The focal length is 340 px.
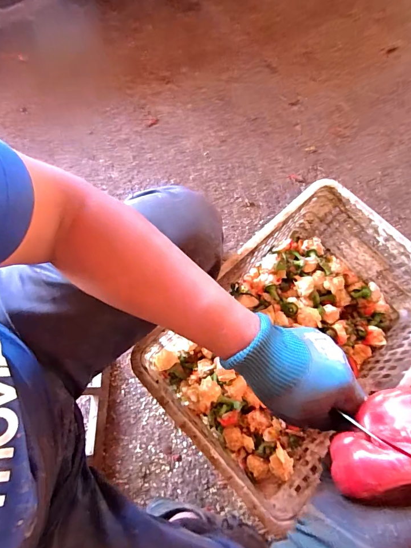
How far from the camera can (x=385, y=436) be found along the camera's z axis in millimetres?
276

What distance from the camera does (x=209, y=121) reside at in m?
1.011

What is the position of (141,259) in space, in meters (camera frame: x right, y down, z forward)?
(-0.059, -0.014, 0.309)

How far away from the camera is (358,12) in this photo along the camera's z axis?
3.855ft

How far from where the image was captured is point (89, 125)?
995 mm

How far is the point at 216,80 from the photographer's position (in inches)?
41.85

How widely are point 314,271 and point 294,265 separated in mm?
46

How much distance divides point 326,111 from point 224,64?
0.370 meters

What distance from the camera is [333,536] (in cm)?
26.7

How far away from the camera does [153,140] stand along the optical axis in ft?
3.250

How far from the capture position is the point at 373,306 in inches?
29.66

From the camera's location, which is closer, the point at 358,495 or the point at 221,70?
the point at 358,495

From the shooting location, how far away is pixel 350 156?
1.001 metres

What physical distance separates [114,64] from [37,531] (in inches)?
46.97

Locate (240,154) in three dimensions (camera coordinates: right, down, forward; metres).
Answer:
(0.104, -0.358, 0.986)

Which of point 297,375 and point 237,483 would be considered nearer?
point 297,375

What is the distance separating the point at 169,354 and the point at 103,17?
1189mm

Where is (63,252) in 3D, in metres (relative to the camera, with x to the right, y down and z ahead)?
(-0.125, -0.019, 0.298)

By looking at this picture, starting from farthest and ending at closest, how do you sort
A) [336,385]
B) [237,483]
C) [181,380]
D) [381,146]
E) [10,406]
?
[381,146] → [181,380] → [237,483] → [336,385] → [10,406]

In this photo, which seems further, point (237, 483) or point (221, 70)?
point (221, 70)

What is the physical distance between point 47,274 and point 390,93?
1.203m

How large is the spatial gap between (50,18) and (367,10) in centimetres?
113.4

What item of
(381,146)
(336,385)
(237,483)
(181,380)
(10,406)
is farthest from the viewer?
(381,146)
